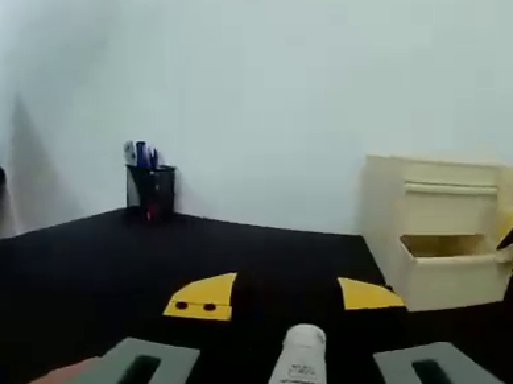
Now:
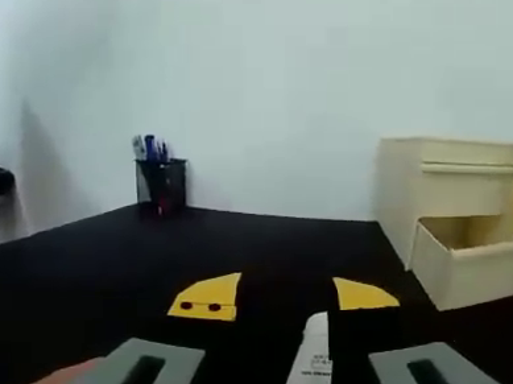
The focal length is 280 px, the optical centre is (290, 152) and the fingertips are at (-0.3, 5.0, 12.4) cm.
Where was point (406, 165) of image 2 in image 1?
[391, 183]
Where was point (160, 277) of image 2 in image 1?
[153, 279]
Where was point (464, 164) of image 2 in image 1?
[447, 184]
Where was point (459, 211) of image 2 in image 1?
[442, 230]
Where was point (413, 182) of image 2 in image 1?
[397, 200]
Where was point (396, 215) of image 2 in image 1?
[379, 231]
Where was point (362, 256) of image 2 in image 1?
[347, 268]
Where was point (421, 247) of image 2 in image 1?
[400, 263]
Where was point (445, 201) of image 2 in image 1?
[428, 219]
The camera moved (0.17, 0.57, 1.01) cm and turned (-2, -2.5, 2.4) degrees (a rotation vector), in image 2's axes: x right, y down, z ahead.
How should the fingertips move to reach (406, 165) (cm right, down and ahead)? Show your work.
Same point in image 1: (391, 183)
Lens distortion: small
Without the rotation = (391, 183) rotated by (2, 2.5, -2.4) degrees = (406, 169)
Parallax in y = 169 − 165 = 4 px, too small to triangulate
Estimated depth ≈ 31.6 cm
Right of the camera ≈ 14.0 cm
Down from the camera ≈ 1.6 cm
Offset = (right, down, depth) − fingertips = (14.0, 1.6, 31.6) − (-0.3, 5.0, 12.4) = (14.3, -3.4, 19.2) cm
Between the fingers? no
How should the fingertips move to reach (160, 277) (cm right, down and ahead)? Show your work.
Same point in image 1: (153, 279)
Lens distortion: too large to triangulate
Estimated depth ≈ 23.3 cm
Right of the camera ≈ -12.8 cm
Down from the camera ≈ 12.3 cm
Offset = (right, down, depth) − fingertips = (-12.8, 12.3, 23.3) − (-0.3, 5.0, 12.4) = (-12.5, 7.3, 10.9) cm
Between the fingers? no
